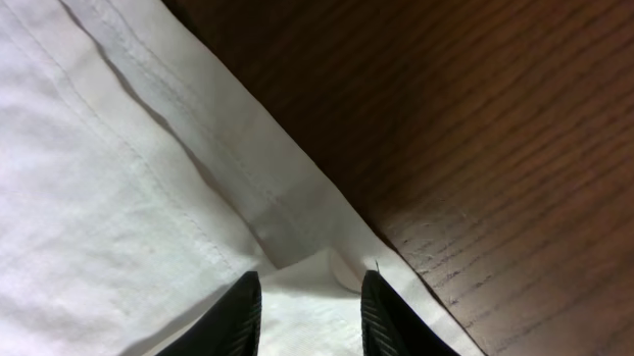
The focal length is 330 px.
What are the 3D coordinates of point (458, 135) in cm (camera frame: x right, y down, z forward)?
(4.1, -1.3, 9.7)

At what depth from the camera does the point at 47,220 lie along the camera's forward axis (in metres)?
0.117

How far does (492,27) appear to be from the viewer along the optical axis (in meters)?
0.090

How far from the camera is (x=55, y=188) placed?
114mm

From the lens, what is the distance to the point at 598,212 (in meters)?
0.098

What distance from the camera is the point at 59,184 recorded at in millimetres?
113

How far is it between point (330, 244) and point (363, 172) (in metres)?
0.026

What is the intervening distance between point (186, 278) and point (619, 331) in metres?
0.143

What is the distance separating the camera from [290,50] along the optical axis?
0.096m

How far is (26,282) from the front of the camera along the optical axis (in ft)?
0.406

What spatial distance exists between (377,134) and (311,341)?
76 millimetres

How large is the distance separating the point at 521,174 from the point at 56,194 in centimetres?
15.3

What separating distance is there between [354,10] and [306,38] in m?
0.015

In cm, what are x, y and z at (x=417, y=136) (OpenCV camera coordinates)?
(3.0, -1.2, 9.8)

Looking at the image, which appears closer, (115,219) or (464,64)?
(464,64)

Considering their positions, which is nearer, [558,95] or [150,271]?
[558,95]

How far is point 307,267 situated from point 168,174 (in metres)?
0.055

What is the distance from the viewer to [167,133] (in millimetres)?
105

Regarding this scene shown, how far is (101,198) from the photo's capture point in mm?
113

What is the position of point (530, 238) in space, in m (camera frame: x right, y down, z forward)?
(0.065, 0.018, 0.102)

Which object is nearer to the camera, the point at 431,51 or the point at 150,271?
the point at 431,51
